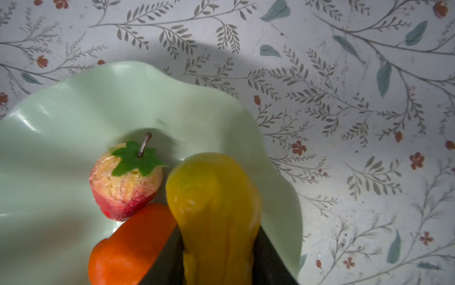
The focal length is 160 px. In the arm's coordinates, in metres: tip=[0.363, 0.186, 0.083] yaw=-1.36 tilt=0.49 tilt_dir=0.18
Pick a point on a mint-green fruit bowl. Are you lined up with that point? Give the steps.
Mint-green fruit bowl: at (120, 100)
Going straight down, the gripper lands at: (218, 230)
Gap right in the picture ≈ -0.069 m
Gap up in the picture ≈ 0.077 m
Picture right, in the arm's axes = (cos(yaw), sin(yaw)) = (cos(-1.36), sin(-1.36)) = (0.209, -0.978)
Picture up, in the arm's axes = (-sin(yaw), cos(yaw)) = (0.978, 0.209)
Move = gap right × picture right + gap up × picture up = -0.069 × (0.209, -0.978) + 0.077 × (0.978, 0.209) = (0.061, 0.084) m
New position = tip + move = (0.363, 0.186) + (0.061, 0.084) = (0.424, 0.270) m
Length of the move = √(0.061² + 0.084²) = 0.104 m
Lined up (within 0.02 m)? 0.104 ≥ 0.02, so no
